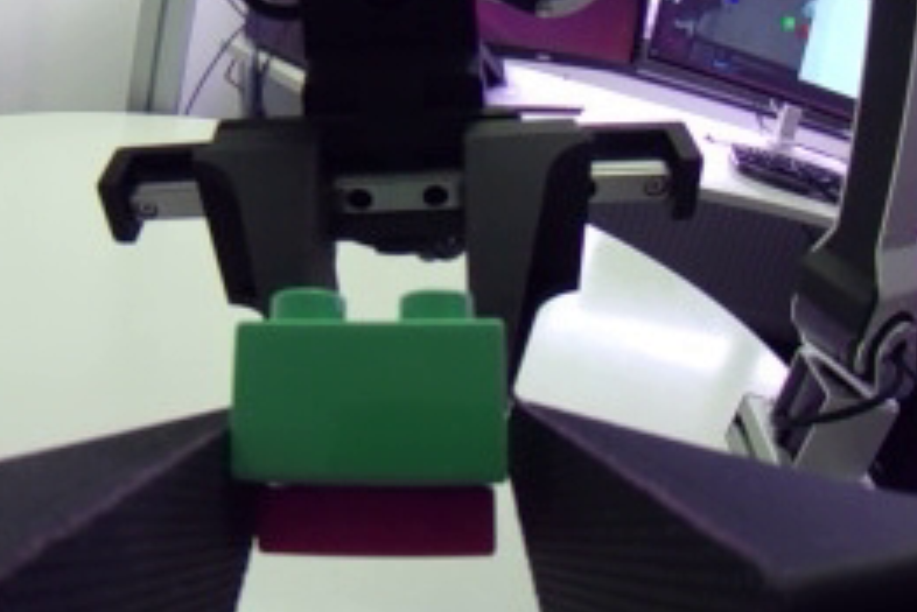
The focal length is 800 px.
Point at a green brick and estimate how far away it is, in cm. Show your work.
Location: (372, 396)
Opposite edges: (236, 388), (505, 388)
Size in pixels = 505 - 236 = 269 px
True size ≈ 3.1 cm
Distance from the camera = focal length × true size / size in pixels = 800 × 3.1 / 269 = 9.2 cm
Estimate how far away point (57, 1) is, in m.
1.083
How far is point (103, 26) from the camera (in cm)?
122.8
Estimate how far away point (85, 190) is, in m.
0.722
